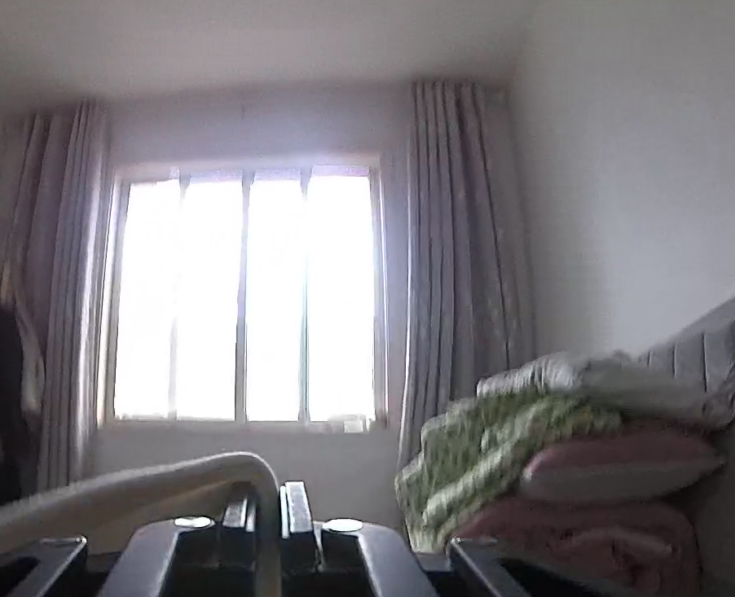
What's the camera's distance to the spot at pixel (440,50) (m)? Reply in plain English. From where the picture was taken, the spot at pixel (440,50) is about 2.81m away.
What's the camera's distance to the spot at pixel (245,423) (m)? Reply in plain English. From where the picture was taken, the spot at pixel (245,423) is about 2.70m away.
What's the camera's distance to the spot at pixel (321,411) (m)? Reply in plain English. From where the picture was taken, the spot at pixel (321,411) is about 2.86m away.
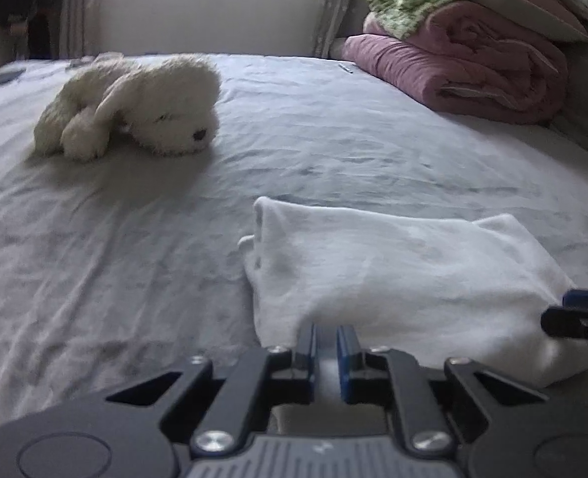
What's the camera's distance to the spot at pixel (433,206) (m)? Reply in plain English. From where the picture was taken, the spot at pixel (433,206) is about 0.39m away.
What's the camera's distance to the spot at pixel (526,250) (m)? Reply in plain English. From where the picture was taken, the spot at pixel (526,250) is about 0.25m away.
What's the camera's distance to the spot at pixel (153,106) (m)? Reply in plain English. From where the picture was taken, the spot at pixel (153,106) is about 0.40m away.
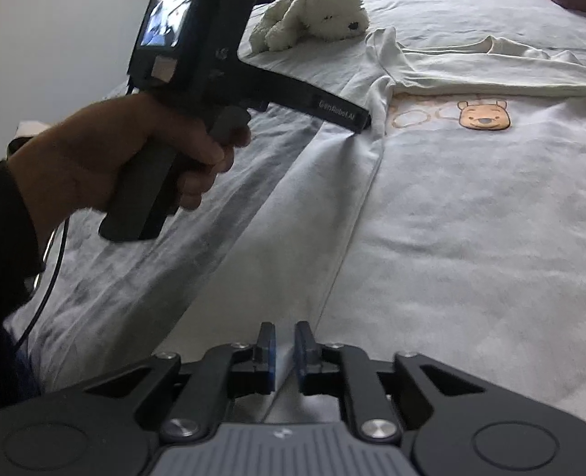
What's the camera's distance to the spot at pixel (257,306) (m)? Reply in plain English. From where the picture was taken, the spot at pixel (257,306) is about 0.18m away.
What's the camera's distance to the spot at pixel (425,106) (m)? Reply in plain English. From where the picture was taken, the spot at pixel (425,106) is about 0.29m away.
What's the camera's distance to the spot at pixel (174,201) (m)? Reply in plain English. From where the picture was taken, the spot at pixel (174,201) is about 0.23m away.
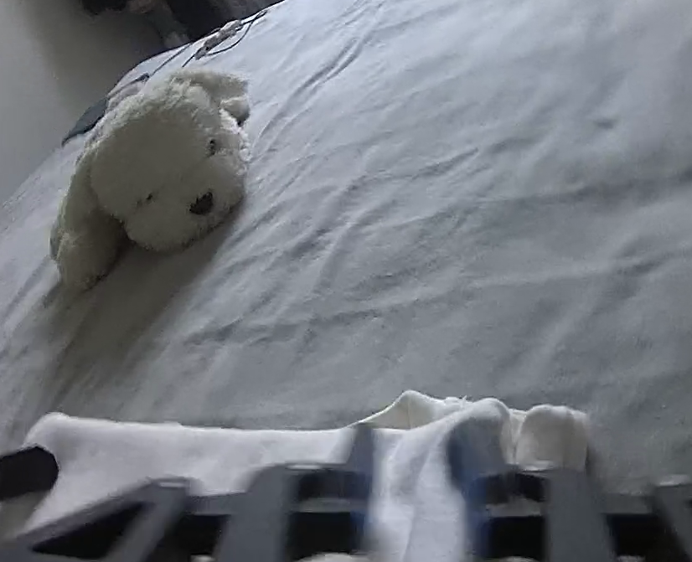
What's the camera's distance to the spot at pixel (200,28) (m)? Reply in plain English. From where the picture was taken, the spot at pixel (200,28) is about 2.45m away.
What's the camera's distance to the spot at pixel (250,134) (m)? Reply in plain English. From where the picture was taken, the spot at pixel (250,134) is about 0.61m away.
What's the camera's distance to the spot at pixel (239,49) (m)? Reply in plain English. From where the picture was taken, the spot at pixel (239,49) is about 1.11m away.
